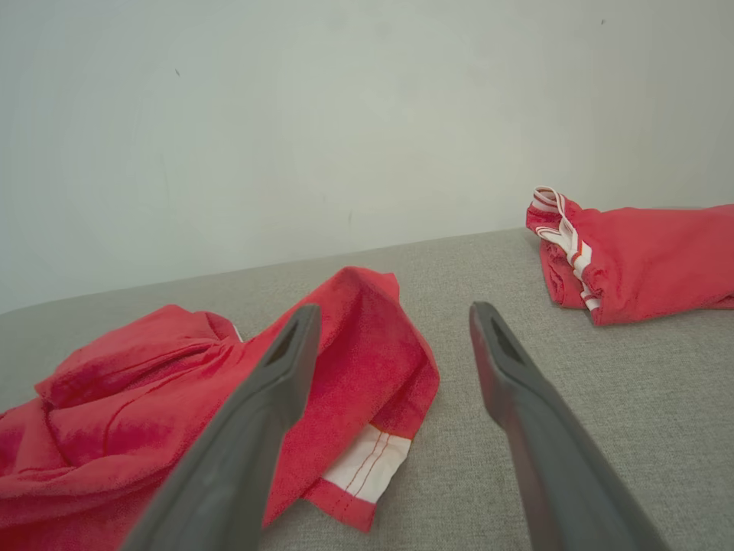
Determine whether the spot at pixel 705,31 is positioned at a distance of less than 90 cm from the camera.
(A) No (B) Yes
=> B
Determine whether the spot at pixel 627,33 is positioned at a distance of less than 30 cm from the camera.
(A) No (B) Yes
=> A
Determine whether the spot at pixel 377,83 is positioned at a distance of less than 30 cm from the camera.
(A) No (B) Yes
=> A
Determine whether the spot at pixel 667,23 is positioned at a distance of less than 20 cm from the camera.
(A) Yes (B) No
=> B
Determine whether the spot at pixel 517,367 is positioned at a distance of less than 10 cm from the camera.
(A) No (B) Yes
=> B
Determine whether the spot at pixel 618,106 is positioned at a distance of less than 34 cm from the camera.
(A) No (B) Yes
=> A
